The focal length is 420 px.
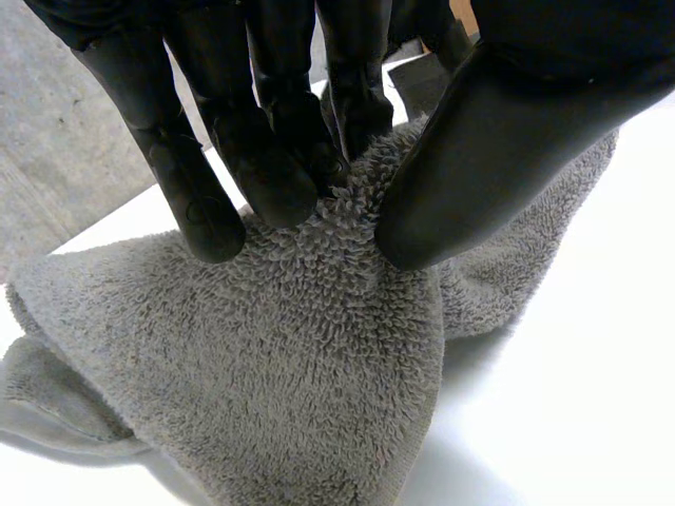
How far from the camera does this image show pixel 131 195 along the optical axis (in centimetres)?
71.1

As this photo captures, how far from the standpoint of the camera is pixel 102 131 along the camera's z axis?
66.9cm

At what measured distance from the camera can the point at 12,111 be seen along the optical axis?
1.897 ft

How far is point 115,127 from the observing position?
68.3 centimetres

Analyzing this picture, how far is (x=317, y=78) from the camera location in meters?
1.032

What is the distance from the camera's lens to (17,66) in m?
0.579

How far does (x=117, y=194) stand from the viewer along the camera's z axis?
695 mm
